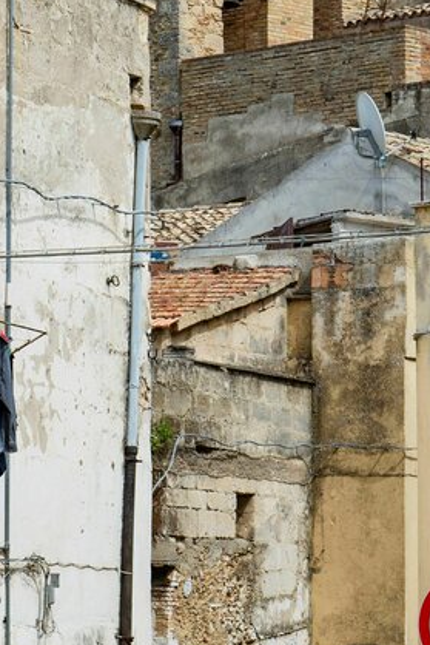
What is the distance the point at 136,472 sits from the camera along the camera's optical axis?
739 inches

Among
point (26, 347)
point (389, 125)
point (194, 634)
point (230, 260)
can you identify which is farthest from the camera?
point (389, 125)

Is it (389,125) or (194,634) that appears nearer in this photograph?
(194,634)

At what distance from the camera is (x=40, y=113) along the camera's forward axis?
17681 mm

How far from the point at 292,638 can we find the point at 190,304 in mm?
3832

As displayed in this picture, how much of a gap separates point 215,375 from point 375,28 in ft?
45.7

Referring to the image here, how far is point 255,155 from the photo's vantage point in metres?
36.6

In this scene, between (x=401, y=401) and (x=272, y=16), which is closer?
(x=401, y=401)

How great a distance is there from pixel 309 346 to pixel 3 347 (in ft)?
37.5

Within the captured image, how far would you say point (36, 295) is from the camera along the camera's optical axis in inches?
686

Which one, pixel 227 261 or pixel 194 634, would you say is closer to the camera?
pixel 194 634

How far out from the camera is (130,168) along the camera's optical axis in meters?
19.0

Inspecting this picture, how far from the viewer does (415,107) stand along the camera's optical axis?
35194 millimetres

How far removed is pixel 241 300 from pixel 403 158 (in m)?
5.07

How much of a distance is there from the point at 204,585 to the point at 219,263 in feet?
20.6

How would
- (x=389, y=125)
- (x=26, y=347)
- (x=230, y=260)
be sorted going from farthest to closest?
1. (x=389, y=125)
2. (x=230, y=260)
3. (x=26, y=347)

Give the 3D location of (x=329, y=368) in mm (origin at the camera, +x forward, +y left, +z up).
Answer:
(26753, -1294, -516)

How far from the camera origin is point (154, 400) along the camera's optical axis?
23.8 m

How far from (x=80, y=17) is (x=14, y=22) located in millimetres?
1089

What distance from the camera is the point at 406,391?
1029 inches

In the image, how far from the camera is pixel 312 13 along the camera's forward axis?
1586 inches

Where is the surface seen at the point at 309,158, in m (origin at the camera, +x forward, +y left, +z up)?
(32.10, -1.28, 2.24)

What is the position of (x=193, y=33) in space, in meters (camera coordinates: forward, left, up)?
(38.82, 0.36, 4.77)
